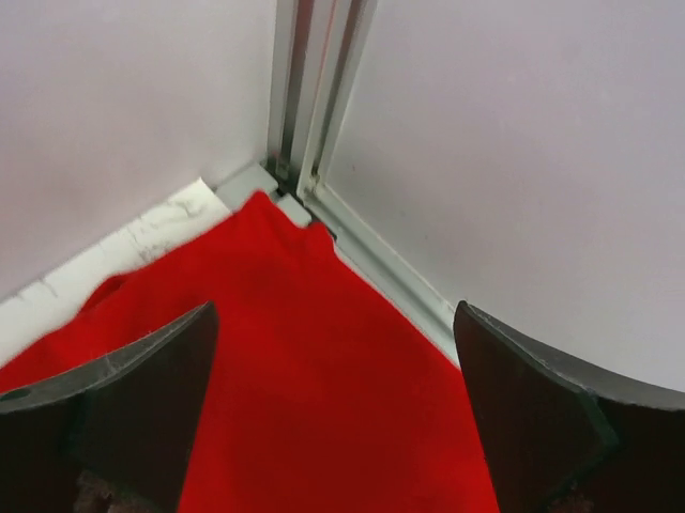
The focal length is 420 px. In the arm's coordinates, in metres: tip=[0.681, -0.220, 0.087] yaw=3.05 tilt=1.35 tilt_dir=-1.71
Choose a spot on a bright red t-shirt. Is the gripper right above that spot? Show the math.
Bright red t-shirt: at (310, 363)
Where the gripper would land: (311, 361)
Offset right in the image ≈ 0.000 m
Offset up in the image ≈ -0.002 m
Image right, in the arm's axes = (cos(yaw), sin(yaw)) = (cos(3.05), sin(3.05)) = (-0.996, 0.091)
Image up, in the arm's axes = (-sin(yaw), cos(yaw)) = (-0.091, -0.996)
Move = offset right × image right + offset up × image up = 0.000 × (-0.996, 0.091) + (-0.002) × (-0.091, -0.996) = (0.000, 0.002) m
New position = tip + move = (0.681, -0.220) + (0.000, 0.002) = (0.681, -0.218) m
Distance to move = √(0.000² + 0.002²) = 0.002 m
Lined up (within 0.02 m)? 0.002 < 0.02, so yes
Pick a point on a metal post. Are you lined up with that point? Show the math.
Metal post: at (310, 86)
Where the gripper would land: (311, 361)
Offset right in the image ≈ -0.011 m
Offset up in the image ≈ 0.119 m
Image right, in the arm's axes = (cos(yaw), sin(yaw)) = (cos(3.05), sin(3.05)) = (-0.996, 0.091)
Image up, in the arm's axes = (-sin(yaw), cos(yaw)) = (-0.091, -0.996)
Move = offset right × image right + offset up × image up = -0.011 × (-0.996, 0.091) + 0.119 × (-0.091, -0.996) = (0.000, -0.120) m
New position = tip + move = (0.681, -0.220) + (0.000, -0.120) = (0.681, -0.340) m
Distance to move = √(0.000² + (-0.120)²) = 0.120 m
Lined up (within 0.02 m)? 0.120 ≥ 0.02, so no
